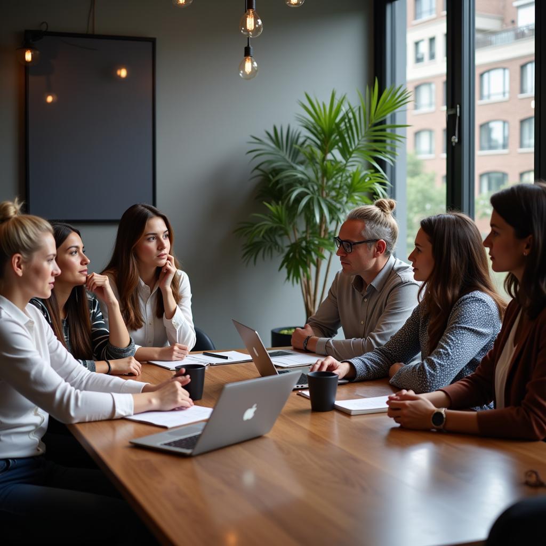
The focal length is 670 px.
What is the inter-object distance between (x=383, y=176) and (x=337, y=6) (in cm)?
129

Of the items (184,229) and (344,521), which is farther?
(184,229)

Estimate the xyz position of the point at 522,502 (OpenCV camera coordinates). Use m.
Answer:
(0.35, 0.32, 0.93)

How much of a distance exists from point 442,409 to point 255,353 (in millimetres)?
758

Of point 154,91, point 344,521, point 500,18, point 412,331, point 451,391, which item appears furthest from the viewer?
point 154,91

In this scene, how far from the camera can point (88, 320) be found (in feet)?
8.59

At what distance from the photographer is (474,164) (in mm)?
4016

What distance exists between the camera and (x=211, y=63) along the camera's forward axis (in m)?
4.59

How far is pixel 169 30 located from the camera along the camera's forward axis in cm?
449

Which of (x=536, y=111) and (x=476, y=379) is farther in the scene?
(x=536, y=111)

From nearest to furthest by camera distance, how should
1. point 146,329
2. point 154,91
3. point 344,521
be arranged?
point 344,521
point 146,329
point 154,91

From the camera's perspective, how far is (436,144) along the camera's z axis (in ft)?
14.2

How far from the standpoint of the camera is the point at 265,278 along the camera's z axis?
15.7ft

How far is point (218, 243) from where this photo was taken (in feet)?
15.3

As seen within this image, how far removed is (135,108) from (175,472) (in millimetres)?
3478

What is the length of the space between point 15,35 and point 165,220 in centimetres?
198

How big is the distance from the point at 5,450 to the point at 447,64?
11.2 feet

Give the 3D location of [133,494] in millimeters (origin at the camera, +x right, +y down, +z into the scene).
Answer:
(-258, 408, 1236)

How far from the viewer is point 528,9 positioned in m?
3.49

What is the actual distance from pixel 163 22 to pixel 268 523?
4021 millimetres

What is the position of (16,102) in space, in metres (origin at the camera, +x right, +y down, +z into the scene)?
(-1.61, -1.07, 4.20)

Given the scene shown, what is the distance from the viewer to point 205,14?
15.0 feet

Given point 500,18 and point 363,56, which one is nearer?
point 500,18
